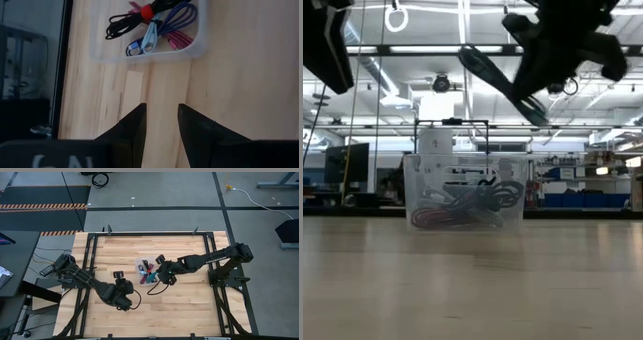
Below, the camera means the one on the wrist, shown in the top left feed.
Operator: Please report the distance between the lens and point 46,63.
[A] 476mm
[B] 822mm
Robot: A
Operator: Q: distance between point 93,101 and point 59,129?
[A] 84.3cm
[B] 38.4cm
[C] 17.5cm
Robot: C
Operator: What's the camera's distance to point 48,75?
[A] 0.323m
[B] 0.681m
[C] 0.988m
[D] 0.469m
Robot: D
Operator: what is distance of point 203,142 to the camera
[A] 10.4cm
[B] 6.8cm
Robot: B
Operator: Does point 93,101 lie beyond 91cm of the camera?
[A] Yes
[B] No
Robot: B
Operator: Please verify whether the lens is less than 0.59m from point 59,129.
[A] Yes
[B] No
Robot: A
